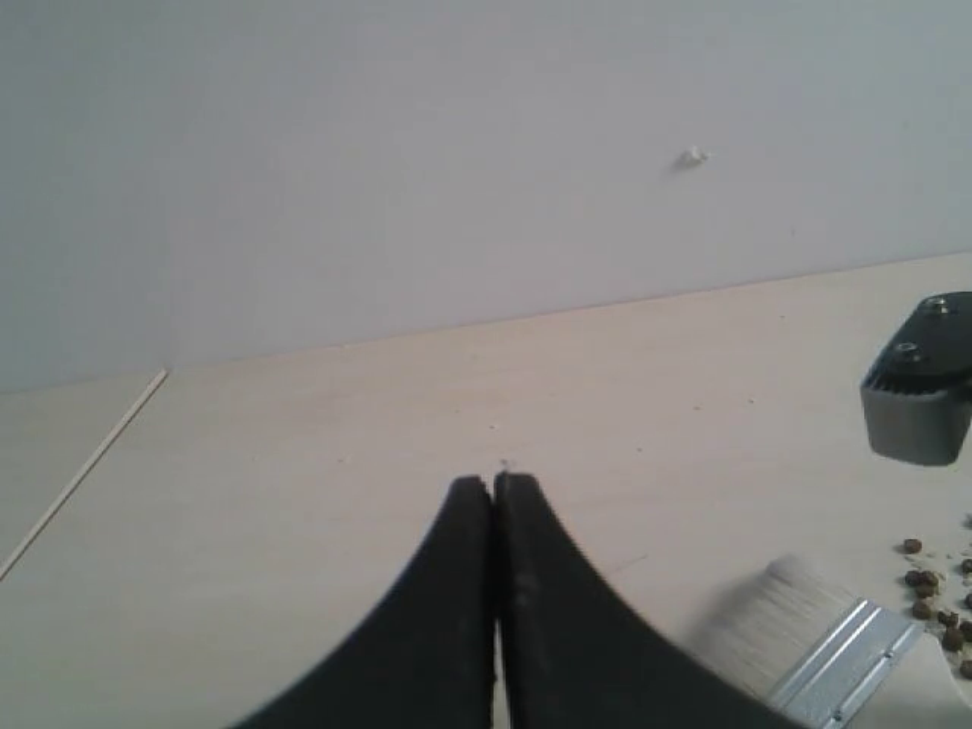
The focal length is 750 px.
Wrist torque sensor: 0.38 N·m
Prompt: How far should the hand move laterally to line up with the spot at (x=767, y=615)? In cm, please.
Response: Right by 13.1 centimeters.

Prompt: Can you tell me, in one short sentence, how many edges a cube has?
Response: A cube has 12 edges.

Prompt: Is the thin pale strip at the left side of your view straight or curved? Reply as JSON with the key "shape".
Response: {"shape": "straight"}

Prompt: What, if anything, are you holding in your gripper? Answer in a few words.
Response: Nothing that can be seen

Prompt: What depth would a depth sensor at the camera report for the spot at (x=767, y=615)? In cm, please.
Response: 35.2 centimeters.

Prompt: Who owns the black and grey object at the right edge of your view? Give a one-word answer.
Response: Unknown

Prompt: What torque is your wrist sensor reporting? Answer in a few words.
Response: 0.38 N·m

